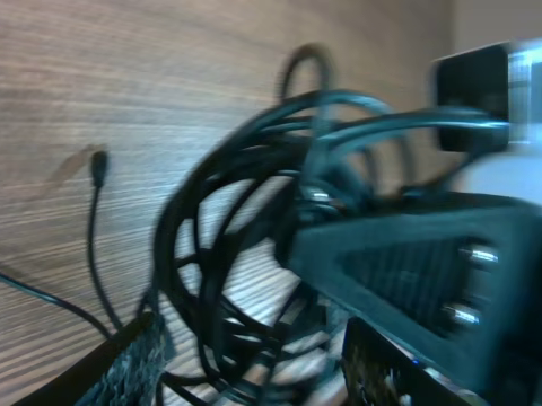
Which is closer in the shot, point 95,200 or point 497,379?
point 497,379

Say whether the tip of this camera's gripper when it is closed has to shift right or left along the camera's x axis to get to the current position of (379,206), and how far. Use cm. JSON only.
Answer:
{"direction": "right", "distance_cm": 4.2}

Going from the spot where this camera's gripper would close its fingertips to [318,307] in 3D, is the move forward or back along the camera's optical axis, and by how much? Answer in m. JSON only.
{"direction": "forward", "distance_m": 0.035}

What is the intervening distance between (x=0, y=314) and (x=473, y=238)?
206mm

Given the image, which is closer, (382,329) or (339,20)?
(382,329)

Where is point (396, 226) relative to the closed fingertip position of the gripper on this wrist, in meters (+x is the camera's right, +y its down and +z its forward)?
(0.044, -0.027, 0.022)

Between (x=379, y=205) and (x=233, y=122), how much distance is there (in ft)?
0.60

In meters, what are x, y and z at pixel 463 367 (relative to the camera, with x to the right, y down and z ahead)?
(0.063, 0.054, 0.122)

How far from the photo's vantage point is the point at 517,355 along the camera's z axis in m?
0.12

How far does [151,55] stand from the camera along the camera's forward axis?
22.8cm

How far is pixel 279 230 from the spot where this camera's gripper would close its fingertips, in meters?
0.04

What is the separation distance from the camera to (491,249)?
0.395 ft

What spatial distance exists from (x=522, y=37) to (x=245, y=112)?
676mm

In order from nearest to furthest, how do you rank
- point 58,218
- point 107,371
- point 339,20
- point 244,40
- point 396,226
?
point 107,371, point 396,226, point 58,218, point 244,40, point 339,20

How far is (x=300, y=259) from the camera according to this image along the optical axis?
0.373 feet

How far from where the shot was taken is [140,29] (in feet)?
0.72

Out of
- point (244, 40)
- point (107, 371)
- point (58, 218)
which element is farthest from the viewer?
point (244, 40)

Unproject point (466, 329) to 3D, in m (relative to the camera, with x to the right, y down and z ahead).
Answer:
(0.064, 0.041, 0.121)

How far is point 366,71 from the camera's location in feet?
1.50

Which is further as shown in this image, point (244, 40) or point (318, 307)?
point (244, 40)

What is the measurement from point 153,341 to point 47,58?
0.17m

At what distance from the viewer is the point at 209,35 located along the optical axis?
26.3cm

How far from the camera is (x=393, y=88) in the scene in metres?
0.52

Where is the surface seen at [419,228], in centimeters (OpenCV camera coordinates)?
(4.7, 0.8, 11.8)

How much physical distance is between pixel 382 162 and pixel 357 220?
40.6 centimetres

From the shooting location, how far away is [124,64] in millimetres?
214
